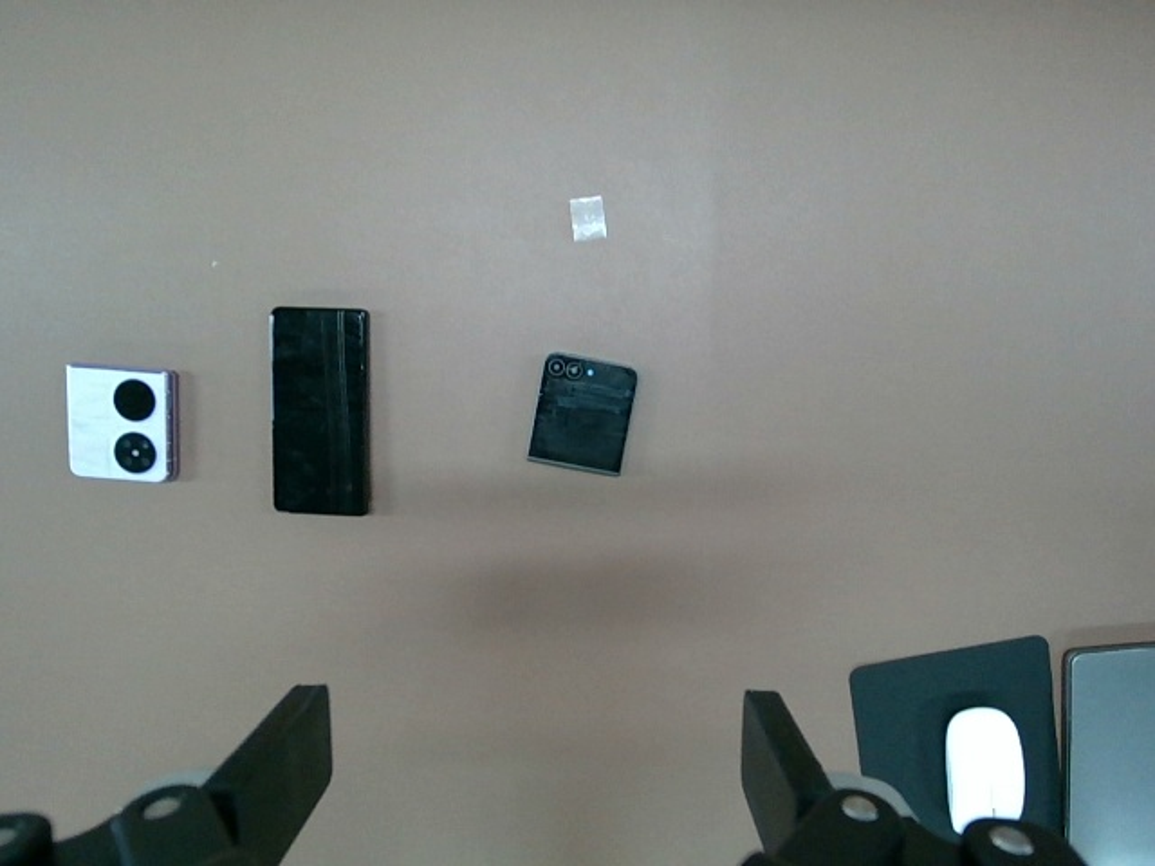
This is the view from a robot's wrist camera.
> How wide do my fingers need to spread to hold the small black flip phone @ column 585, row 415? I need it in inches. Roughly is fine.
3 in
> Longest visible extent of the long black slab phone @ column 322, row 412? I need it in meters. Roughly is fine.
0.15 m
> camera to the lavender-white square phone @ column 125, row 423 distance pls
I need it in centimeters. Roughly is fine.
52 cm
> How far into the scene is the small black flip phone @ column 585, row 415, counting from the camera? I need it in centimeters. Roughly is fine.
53 cm
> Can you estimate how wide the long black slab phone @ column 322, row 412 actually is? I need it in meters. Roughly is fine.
0.07 m
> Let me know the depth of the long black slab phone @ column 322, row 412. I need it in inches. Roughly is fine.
21 in
